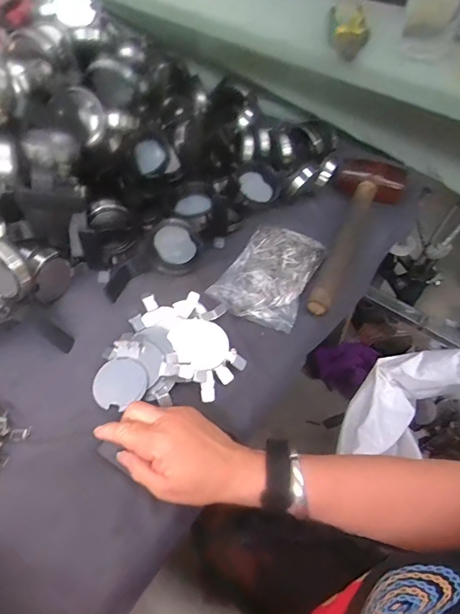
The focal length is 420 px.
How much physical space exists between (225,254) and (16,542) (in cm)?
40.3

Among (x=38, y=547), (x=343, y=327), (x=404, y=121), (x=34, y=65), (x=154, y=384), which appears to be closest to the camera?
(x=38, y=547)

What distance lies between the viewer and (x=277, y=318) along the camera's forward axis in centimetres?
49.9

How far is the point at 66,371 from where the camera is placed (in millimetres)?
460

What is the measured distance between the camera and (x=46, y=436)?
41.2 centimetres

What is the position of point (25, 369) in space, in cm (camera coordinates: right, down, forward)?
(-22.4, 6.8, 45.9)

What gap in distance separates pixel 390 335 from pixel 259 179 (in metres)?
0.62

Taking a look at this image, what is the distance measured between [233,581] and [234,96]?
709mm

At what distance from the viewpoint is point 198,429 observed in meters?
0.38

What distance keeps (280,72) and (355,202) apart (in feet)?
0.91

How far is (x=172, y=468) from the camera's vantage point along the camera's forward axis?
350 millimetres

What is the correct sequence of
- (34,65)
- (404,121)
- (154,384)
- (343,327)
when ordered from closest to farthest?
(154,384) < (34,65) < (404,121) < (343,327)

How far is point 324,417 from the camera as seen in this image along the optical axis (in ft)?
3.06

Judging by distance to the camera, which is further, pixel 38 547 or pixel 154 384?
pixel 154 384

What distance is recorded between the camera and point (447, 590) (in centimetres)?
25.6

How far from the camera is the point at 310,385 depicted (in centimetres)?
96.4

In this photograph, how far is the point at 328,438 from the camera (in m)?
0.91

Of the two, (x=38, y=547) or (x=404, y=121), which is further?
(x=404, y=121)

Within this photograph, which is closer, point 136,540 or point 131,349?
point 136,540

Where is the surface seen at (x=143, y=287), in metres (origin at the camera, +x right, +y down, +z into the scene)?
(-0.109, -0.024, 0.529)

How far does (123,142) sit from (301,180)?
251 mm

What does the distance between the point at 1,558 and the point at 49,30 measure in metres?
0.61

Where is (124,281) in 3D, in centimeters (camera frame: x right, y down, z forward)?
(-13.2, -3.1, 52.4)
